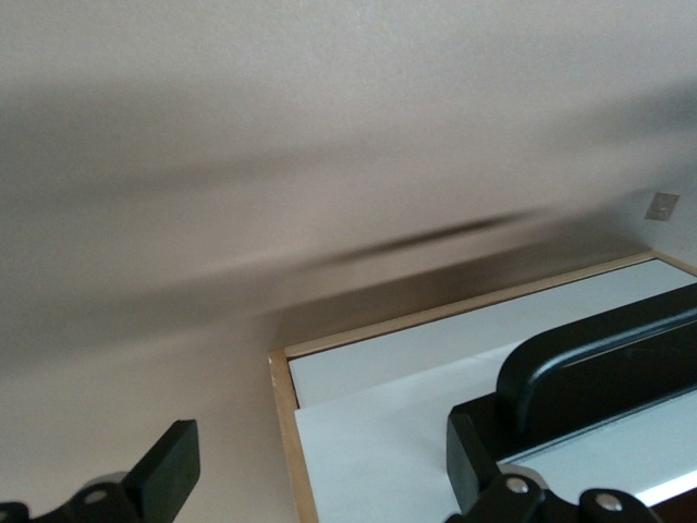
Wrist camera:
**Question:** How far are the surface at [258, 216] and the surface at [293, 215] from each other? Use centimetres.
**Answer:** 2.1

**Question:** What's the distance to the surface at [145, 439] from the camera position? Use centimetres.
**Answer:** 29.9

**Question:** Camera distance of the surface at [466, 323]? Use centimetres.
**Answer:** 30.4

**Question:** Looking at this photo, what's the depth of the surface at [258, 216]? Use centimetres.
**Answer:** 25.5

**Question:** How long would a straight line from the surface at [546, 130] to the surface at [369, 374] be? Use centimetres.
**Answer:** 20.5

**Question:** Distance of the surface at [145, 439] relative to the surface at [466, 323]? Use centimetres.
**Answer:** 24.5

**Question:** Give me the range from the camera to the surface at [369, 374]. Use centimetres.
**Answer:** 26.6

